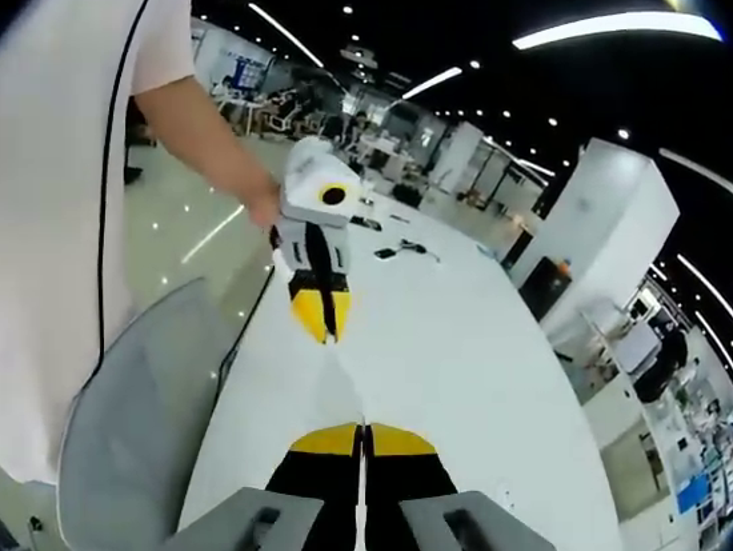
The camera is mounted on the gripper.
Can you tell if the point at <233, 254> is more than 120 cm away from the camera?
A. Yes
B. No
A
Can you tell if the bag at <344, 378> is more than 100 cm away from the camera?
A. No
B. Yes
A
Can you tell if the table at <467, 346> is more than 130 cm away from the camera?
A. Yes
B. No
B
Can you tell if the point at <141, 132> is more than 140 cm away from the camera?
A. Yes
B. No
A
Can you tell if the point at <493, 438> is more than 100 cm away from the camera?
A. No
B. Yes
A
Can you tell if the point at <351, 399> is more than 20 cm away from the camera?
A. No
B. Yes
B
